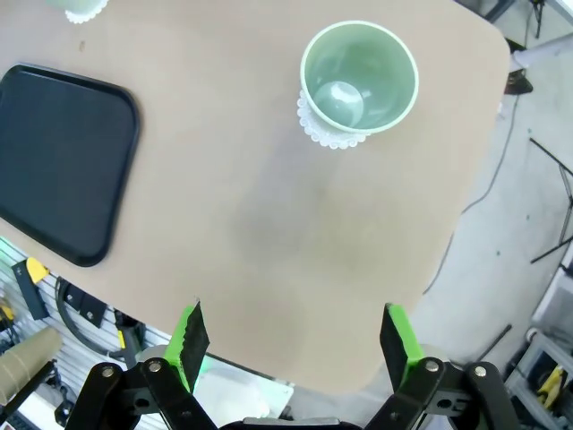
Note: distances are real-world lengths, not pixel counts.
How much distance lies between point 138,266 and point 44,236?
7.24 inches

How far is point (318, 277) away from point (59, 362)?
2.446 feet

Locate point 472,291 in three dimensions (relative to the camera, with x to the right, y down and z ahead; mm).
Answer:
(832, 307, 1293)

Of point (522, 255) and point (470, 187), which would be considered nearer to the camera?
point (470, 187)

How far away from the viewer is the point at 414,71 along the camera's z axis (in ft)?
0.69

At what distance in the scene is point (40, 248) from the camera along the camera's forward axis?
0.42 meters

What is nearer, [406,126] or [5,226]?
[406,126]

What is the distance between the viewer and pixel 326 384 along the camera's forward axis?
1.470 feet

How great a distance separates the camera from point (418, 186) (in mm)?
383

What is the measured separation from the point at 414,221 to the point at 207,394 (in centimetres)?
48.7

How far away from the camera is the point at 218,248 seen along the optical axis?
0.41m

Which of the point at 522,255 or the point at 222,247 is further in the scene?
the point at 522,255

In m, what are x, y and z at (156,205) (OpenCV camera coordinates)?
(-0.173, -0.024, 0.404)

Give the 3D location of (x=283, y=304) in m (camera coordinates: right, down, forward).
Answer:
(-0.007, 0.106, 0.422)

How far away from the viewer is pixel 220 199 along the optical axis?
39.8cm

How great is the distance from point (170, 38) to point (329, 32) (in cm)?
25.4

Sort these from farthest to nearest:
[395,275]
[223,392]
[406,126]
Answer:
[223,392]
[395,275]
[406,126]

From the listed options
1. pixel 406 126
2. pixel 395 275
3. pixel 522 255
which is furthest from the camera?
pixel 522 255

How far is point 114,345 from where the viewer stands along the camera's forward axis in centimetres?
62.4

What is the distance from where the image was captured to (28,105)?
378 millimetres

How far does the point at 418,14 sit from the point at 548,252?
4.880 feet

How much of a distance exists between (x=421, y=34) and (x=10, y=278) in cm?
99.9

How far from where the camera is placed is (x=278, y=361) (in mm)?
441
